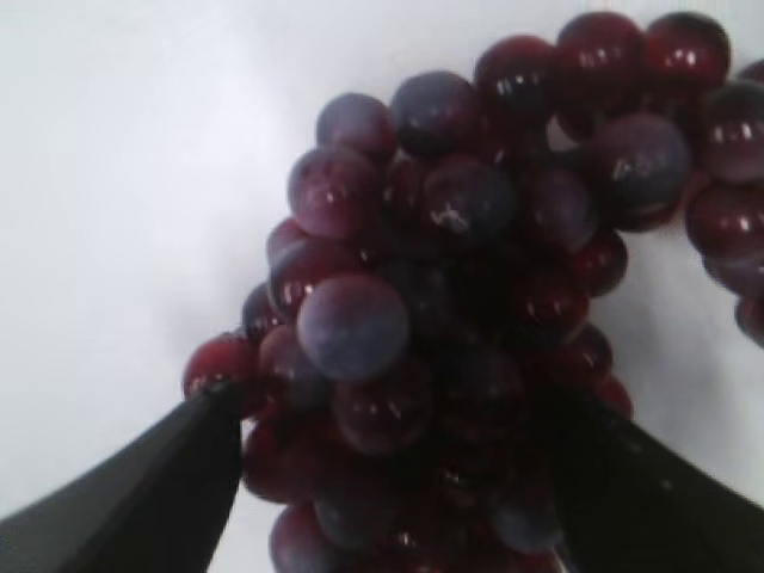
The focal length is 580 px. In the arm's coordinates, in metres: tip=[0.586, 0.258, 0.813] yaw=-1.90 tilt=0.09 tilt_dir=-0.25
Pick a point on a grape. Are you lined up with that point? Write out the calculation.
Grape: at (454, 275)
Spot straight below the gripper: (396, 428)
Offset right in the picture ≈ 0.012 m
Offset up in the picture ≈ 0.030 m
Picture right, in the arm's axes = (cos(yaw), sin(yaw)) = (cos(-1.90), sin(-1.90)) = (-0.323, -0.946)
Picture up, in the arm's axes = (-sin(yaw), cos(yaw)) = (0.946, -0.323)
Move = offset right × picture right + offset up × picture up = 0.012 × (-0.323, -0.946) + 0.030 × (0.946, -0.323) = (0.025, -0.021) m
Goal = tip + move = (0.586, 0.258) + (0.025, -0.021) = (0.611, 0.237) m
Length of the move = √(0.025² + (-0.021)²) = 0.033 m
Lined up (within 0.02 m)? 0.033 ≥ 0.02, so no
